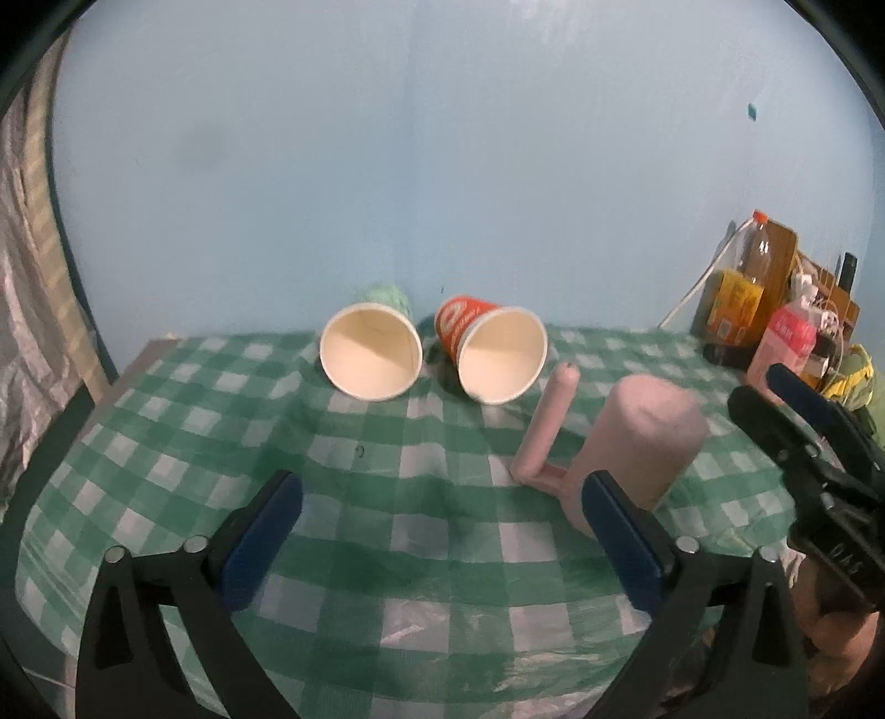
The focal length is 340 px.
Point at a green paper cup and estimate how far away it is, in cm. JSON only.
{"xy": [371, 354], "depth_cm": 31.9}
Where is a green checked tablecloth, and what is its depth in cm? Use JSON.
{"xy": [421, 531], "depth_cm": 19.5}
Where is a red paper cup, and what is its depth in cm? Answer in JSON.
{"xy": [495, 351], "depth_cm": 33.6}
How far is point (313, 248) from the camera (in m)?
0.35
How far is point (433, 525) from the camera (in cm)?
20.0
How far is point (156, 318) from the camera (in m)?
0.35
